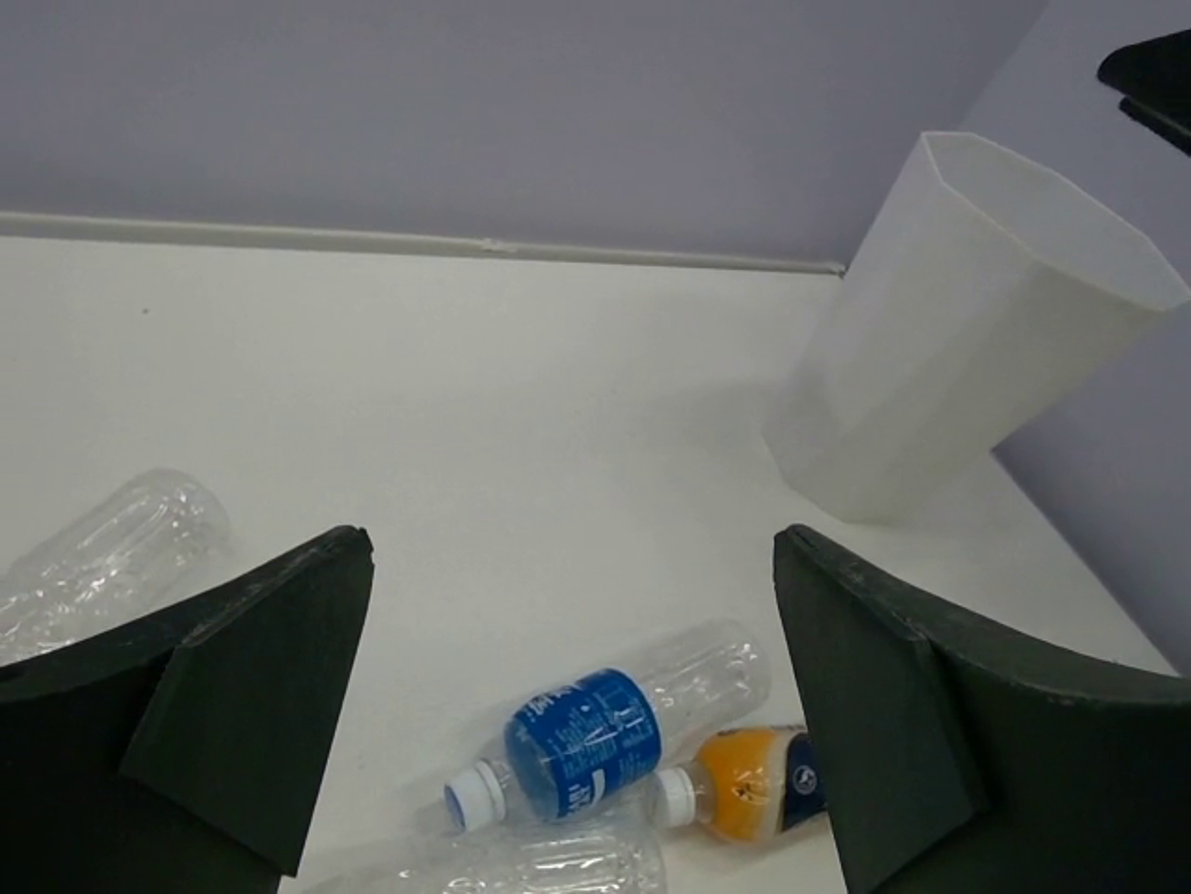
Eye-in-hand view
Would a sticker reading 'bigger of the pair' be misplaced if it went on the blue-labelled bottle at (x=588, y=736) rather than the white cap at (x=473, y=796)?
No

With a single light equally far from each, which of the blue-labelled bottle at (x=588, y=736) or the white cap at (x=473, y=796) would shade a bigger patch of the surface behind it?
The blue-labelled bottle

